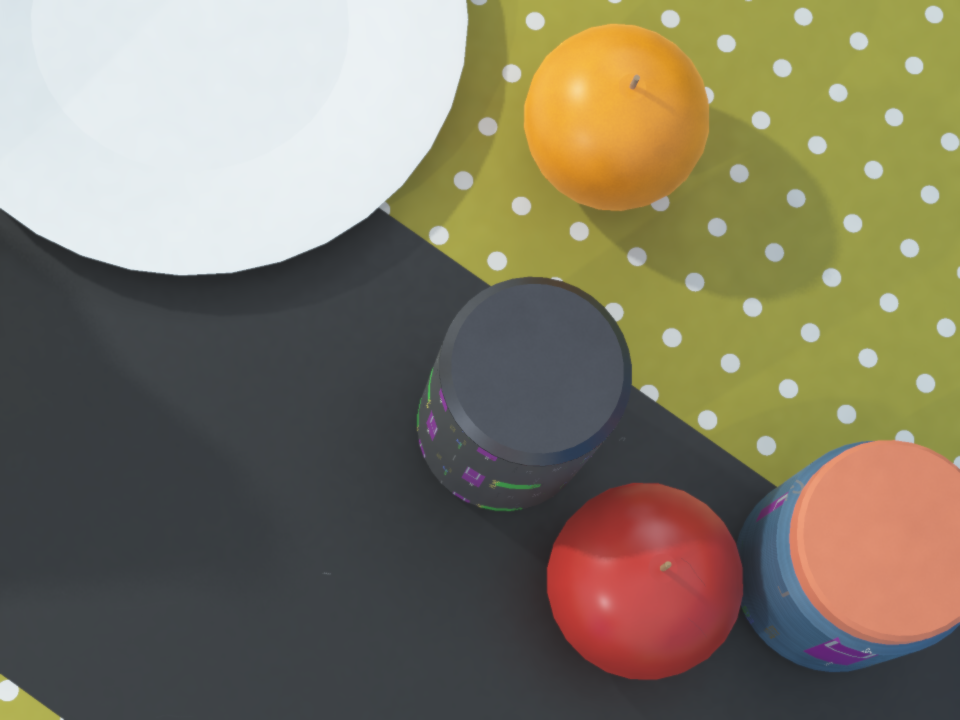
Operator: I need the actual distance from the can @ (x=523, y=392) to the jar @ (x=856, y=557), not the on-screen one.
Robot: About 14.3 centimetres.
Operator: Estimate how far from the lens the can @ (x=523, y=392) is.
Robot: About 76.9 centimetres.
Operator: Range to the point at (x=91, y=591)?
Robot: About 84.2 centimetres.
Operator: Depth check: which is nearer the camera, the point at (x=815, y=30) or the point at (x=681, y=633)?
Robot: The point at (x=681, y=633).
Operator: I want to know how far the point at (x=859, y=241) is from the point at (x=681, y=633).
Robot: About 22.0 centimetres.
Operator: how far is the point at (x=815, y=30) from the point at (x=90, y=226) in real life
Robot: About 34.2 centimetres.
